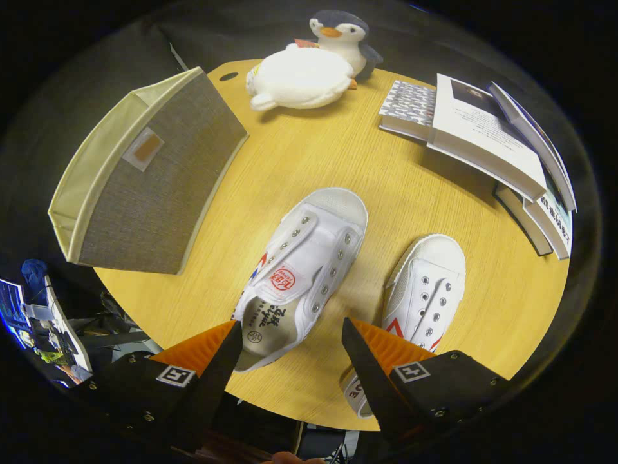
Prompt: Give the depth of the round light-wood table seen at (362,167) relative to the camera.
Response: Around 263 mm

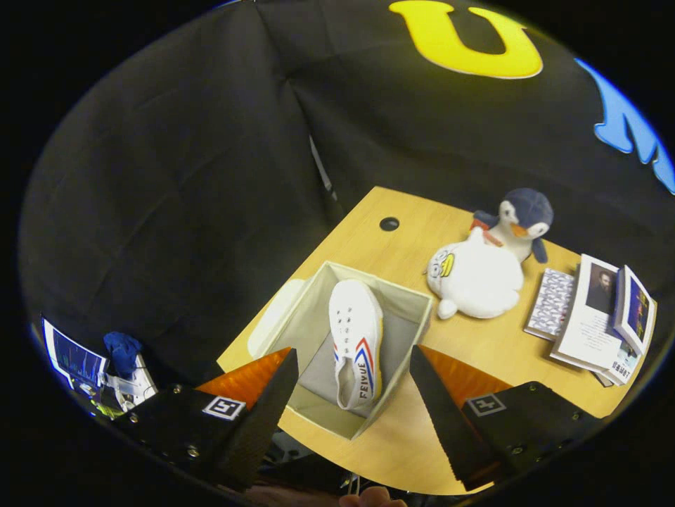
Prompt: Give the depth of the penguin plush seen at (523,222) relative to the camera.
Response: Around 290 mm

